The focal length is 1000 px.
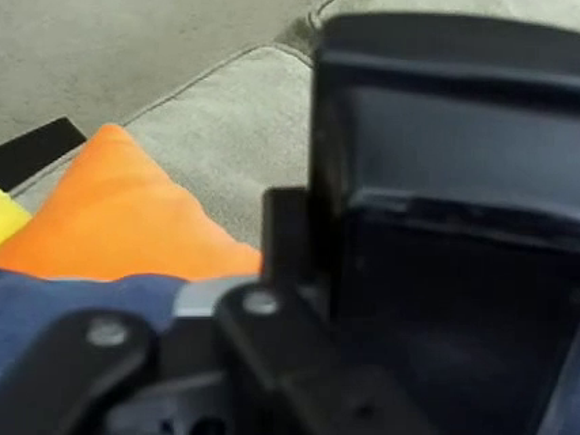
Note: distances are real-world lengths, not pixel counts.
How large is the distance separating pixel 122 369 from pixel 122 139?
44.8cm

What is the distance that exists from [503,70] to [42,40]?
4.144ft

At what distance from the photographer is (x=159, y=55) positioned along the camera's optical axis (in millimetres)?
1369

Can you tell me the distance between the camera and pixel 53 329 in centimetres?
12.1

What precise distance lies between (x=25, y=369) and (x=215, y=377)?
0.071ft

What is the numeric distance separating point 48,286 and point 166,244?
0.400ft

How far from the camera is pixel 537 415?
16.3 centimetres

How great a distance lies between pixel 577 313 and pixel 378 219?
0.109 feet

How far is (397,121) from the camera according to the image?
14.3 cm

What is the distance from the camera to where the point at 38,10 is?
135.5 cm

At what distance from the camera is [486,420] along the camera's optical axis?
0.539ft

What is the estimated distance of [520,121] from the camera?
14.2 cm

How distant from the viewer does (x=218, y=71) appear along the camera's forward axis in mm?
849

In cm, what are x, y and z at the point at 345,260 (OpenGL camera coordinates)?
(0.8, -0.6, -14.8)

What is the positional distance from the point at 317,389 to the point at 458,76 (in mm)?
59

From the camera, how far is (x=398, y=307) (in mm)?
153

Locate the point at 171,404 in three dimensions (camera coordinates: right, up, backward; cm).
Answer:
(-1.4, -2.1, -11.6)

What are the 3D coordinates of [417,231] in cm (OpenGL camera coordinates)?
(1.8, -0.2, -14.4)
